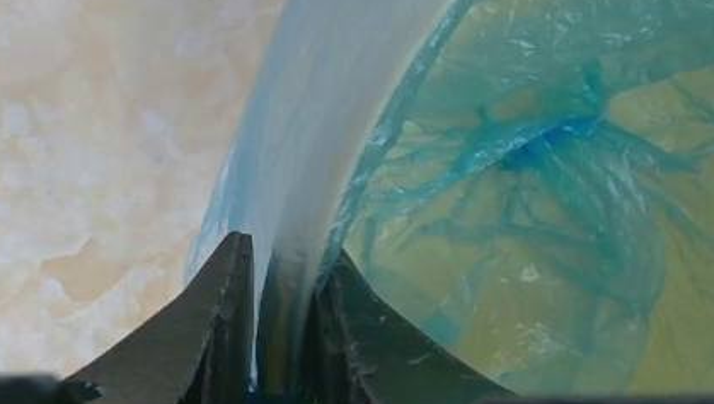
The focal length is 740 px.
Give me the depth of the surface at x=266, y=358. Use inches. Maybe 5.2 in.
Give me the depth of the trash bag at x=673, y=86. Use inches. Maybe 11.6 in.
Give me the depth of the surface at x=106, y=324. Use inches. Maybe 13.9 in.
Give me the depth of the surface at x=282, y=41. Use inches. Maybe 13.2 in.
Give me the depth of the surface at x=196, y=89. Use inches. Maybe 13.5 in.
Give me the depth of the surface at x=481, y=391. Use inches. Maybe 3.0 in.
